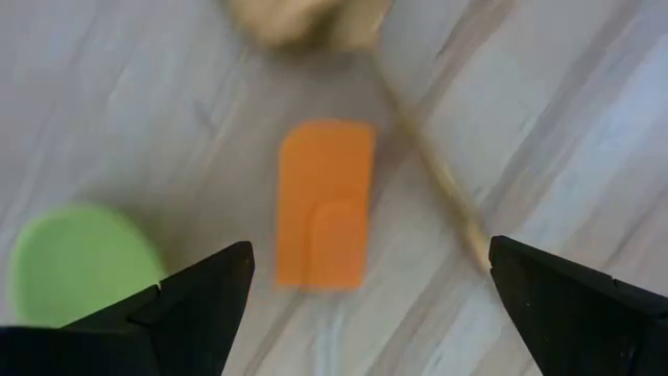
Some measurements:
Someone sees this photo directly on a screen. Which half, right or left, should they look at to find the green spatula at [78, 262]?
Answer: left
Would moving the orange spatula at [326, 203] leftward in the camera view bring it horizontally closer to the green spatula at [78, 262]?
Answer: yes
